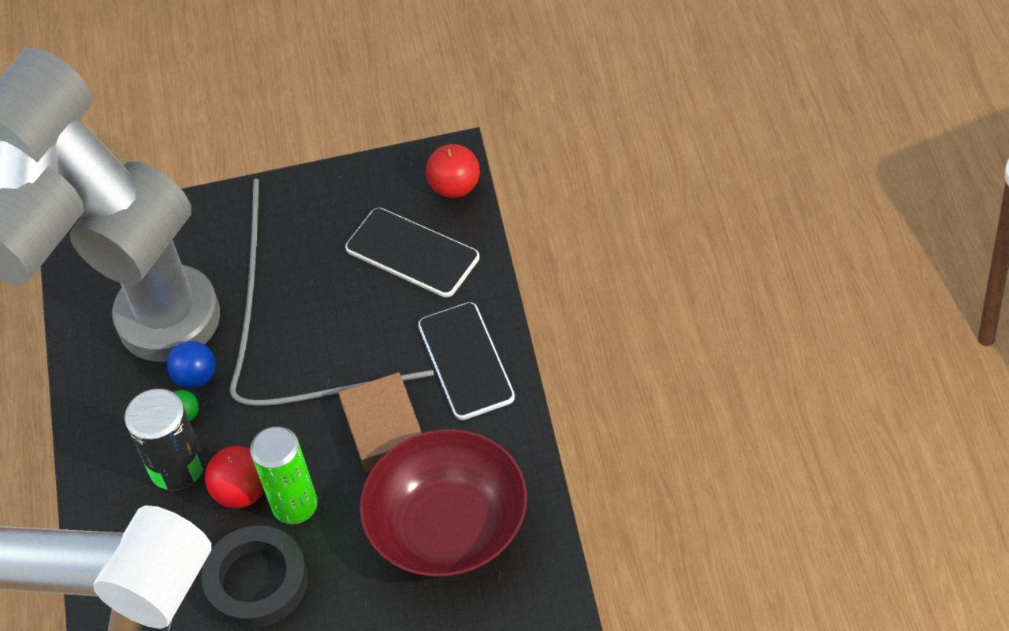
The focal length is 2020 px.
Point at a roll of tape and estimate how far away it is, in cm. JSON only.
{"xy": [265, 606], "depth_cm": 221.8}
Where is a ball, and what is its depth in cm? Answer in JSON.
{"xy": [191, 364], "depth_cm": 237.9}
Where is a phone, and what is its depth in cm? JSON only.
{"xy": [412, 252], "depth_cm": 249.9}
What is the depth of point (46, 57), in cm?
221.2
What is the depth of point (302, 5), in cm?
399.1
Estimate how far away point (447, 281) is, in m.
2.469
